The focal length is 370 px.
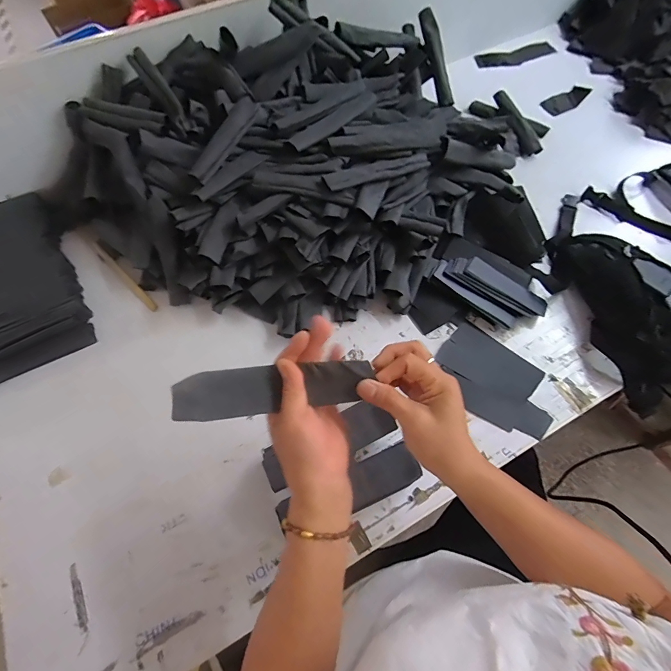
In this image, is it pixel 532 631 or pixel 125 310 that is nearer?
pixel 532 631

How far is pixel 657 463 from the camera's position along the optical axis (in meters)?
1.267

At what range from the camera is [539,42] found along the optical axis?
1019 mm

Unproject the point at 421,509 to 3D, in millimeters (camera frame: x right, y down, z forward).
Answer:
(119, 242, 508)

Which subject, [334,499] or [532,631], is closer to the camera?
[532,631]

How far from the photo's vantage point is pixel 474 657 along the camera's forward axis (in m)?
0.235

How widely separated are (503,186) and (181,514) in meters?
0.769

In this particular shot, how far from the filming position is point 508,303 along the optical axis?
63.0 cm

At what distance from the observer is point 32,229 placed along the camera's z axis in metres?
0.726

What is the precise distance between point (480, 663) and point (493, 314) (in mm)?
497

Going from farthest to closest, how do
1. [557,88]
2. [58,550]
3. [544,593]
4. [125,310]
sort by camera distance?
1. [557,88]
2. [125,310]
3. [58,550]
4. [544,593]

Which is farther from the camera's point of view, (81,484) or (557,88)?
(557,88)

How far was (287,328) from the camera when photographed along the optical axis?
1.988 ft

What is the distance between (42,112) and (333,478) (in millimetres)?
912

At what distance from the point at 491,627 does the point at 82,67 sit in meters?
1.053

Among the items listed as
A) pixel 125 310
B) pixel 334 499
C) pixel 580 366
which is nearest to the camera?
pixel 334 499

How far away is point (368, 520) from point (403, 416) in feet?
0.818

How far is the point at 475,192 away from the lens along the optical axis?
67.7cm

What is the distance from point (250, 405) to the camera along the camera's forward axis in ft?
1.100

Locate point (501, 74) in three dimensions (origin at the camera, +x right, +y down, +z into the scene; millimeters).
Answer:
(427, -672, 940)

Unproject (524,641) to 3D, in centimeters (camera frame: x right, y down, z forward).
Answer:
(12.6, 20.4, 24.4)

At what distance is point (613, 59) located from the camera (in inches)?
37.97

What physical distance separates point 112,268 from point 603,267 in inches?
35.19
